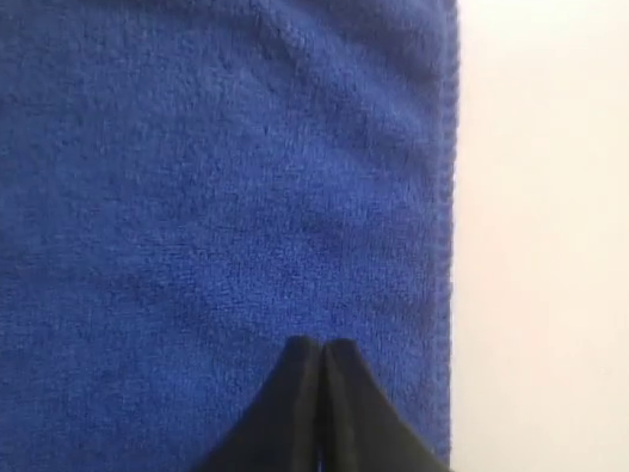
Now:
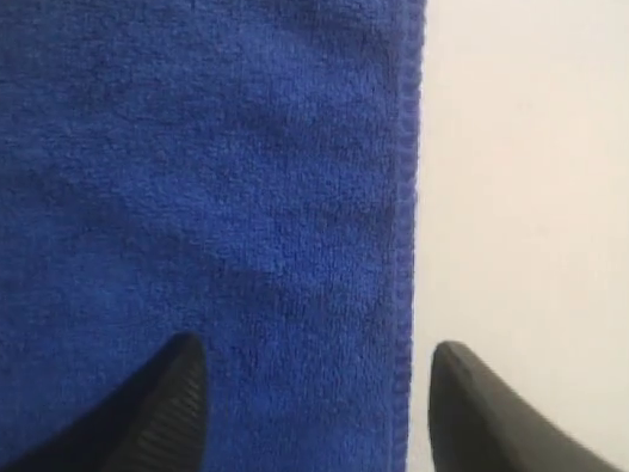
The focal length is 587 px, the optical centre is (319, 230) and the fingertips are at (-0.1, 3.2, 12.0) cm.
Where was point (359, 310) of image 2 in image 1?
[404, 391]
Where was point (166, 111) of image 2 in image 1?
[242, 220]
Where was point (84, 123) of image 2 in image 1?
[173, 233]
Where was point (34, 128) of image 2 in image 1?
[132, 238]
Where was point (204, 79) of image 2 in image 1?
[274, 193]
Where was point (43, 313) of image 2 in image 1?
[133, 400]
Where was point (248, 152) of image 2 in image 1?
[309, 253]
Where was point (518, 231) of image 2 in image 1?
[540, 317]
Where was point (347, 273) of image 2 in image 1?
[393, 357]
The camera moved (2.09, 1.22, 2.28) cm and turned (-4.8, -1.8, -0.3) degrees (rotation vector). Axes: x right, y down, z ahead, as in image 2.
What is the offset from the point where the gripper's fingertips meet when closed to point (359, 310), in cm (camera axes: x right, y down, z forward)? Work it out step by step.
In image 1: (404, 391)
Lens distortion: small
Without the rotation = (404, 391) rotated by (4.8, 1.8, 0.3) degrees = (420, 340)
Parallax in x = 420 - 359 = 61 px
Pixels from centre = 420 - 319 = 101 px
Depth = (focal length × move right - pixels from centre × move ahead) / parallax = (587 × 2.09 - 101 × 2.28) / 61 = (1226.83 - 230.28) / 61 = 996.55 / 61 = 16.3 cm
Right of the camera = (x - centre x) × depth / focal length = (359 - 319) × 16.3 / 587 = 1.1 cm
Down from the camera = (y - centre y) × depth / focal length = (310 - 230) × 16.3 / 587 = 2.2 cm
From the fingertips = (right, down, depth) - fingertips = (1.1, 2.2, 16.3) - (-0.1, 3.2, 12.0) = (1.2, -1.0, 4.3) cm
Is that point where the fingertips would close? no
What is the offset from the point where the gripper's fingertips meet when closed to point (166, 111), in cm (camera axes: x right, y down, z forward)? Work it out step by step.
In image 1: (242, 220)
Lens distortion: small
Without the rotation = (242, 220) rotated by (4.8, 1.8, 0.3) degrees = (261, 170)
Parallax in x = 261 - 166 = 95 px
Pixels from centre = 261 - 319 = -58 px
Depth = (focal length × move right - pixels from centre × move ahead) / parallax = (587 × 2.09 - (-58) × 2.28) / 95 = (1226.83 - (-132.24)) / 95 = 1359.07 / 95 = 14.3 cm
Right of the camera = (x - centre x) × depth / focal length = (166 - 319) × 14.3 / 587 = -3.7 cm
Down from the camera = (y - centre y) × depth / focal length = (111 - 230) × 14.3 / 587 = -2.9 cm
From the fingertips = (right, down, depth) - fingertips = (-3.7, -2.9, 14.3) - (-0.1, 3.2, 12.0) = (-3.6, -6.1, 2.3) cm
Is that point where the fingertips would close? no
